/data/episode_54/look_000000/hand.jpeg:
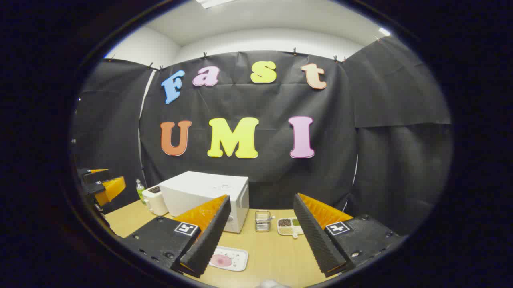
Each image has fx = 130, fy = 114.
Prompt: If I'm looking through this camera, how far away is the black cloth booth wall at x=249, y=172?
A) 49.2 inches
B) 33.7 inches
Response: B)

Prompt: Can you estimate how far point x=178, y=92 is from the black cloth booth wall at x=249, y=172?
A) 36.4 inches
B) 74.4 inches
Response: A)

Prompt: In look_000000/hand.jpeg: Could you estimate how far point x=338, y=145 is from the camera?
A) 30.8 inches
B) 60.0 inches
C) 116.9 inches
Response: A)

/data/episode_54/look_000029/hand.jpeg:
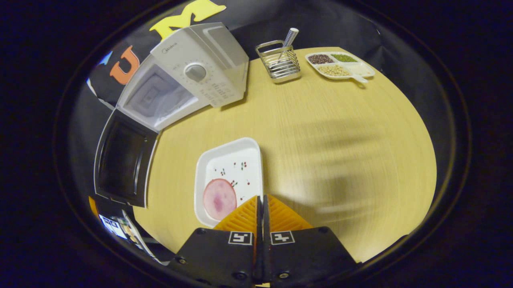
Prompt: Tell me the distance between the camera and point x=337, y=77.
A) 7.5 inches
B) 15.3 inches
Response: A)

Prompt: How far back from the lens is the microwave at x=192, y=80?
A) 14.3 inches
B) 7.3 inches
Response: B)

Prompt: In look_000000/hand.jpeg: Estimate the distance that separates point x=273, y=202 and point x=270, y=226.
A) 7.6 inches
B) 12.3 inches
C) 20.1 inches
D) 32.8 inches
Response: B)

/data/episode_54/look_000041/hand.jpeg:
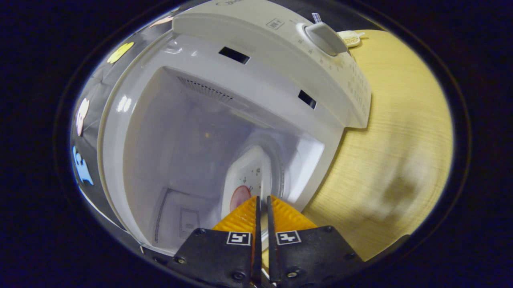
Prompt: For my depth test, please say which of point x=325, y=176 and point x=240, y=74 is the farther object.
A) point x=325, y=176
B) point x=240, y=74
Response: A)

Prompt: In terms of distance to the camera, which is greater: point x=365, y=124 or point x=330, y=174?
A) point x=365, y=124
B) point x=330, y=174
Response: B)

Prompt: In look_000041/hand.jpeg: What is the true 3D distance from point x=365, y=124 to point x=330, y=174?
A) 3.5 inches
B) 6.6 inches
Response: A)

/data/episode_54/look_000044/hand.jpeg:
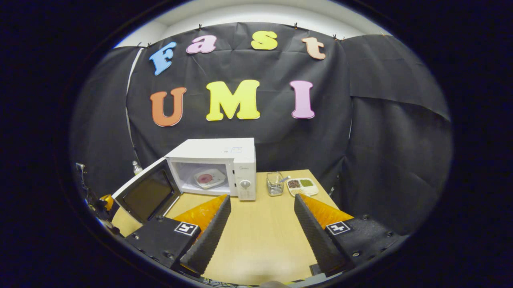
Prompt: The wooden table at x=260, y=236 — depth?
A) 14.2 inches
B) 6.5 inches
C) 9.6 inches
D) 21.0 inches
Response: A)

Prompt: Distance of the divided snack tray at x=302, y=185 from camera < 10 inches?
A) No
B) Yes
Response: A)

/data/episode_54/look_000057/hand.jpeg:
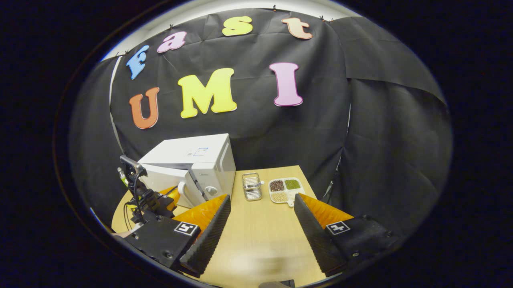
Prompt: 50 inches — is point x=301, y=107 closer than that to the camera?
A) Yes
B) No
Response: A)

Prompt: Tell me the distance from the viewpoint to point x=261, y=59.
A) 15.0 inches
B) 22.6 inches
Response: B)

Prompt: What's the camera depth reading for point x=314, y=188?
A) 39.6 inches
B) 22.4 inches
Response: A)

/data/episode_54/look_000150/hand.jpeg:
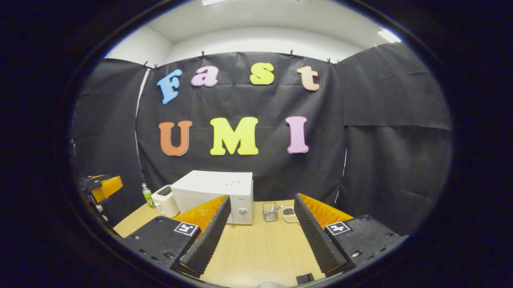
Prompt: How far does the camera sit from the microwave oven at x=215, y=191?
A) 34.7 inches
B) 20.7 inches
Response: B)

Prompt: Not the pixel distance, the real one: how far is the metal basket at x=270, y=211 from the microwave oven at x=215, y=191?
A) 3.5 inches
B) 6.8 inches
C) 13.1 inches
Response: C)

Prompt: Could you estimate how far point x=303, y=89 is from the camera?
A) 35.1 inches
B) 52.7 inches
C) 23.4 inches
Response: A)

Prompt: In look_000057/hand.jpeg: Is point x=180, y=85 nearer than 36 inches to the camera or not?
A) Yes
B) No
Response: A)

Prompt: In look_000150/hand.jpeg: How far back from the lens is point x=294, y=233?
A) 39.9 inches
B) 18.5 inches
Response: B)

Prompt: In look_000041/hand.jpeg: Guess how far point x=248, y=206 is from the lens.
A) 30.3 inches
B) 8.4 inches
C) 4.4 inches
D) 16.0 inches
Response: C)

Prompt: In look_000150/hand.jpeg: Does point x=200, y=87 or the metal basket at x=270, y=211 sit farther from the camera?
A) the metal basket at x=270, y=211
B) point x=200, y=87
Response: B)

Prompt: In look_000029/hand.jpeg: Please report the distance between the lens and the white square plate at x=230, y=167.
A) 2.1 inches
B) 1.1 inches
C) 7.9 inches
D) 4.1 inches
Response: C)

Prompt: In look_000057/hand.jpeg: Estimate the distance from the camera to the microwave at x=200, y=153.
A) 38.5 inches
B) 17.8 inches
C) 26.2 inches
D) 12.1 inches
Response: B)

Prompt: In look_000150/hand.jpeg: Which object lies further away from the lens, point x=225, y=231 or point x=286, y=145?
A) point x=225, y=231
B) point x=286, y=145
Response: B)

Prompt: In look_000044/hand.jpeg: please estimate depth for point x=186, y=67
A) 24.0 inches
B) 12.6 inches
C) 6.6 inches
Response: A)

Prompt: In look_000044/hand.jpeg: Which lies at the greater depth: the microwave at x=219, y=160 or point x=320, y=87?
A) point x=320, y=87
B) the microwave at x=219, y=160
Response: A)

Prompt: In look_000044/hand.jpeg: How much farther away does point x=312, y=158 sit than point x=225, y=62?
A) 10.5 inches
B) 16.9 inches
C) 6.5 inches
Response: A)

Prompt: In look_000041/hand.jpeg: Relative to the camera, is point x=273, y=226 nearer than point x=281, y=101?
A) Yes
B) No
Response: A)

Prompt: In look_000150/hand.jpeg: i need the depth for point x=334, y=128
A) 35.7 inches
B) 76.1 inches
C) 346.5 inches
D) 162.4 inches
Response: A)

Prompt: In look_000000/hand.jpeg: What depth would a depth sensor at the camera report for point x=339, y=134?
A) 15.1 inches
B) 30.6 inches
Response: B)

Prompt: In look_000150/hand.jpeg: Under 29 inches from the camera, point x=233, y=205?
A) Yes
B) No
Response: A)

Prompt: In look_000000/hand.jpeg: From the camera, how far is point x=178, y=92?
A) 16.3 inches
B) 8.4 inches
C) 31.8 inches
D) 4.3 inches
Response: C)

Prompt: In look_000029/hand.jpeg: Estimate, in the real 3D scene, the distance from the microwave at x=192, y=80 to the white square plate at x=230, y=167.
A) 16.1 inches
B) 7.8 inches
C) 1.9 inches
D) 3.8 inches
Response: B)

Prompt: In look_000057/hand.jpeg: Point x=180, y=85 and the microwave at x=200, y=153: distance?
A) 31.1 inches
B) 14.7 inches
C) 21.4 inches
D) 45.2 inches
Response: C)

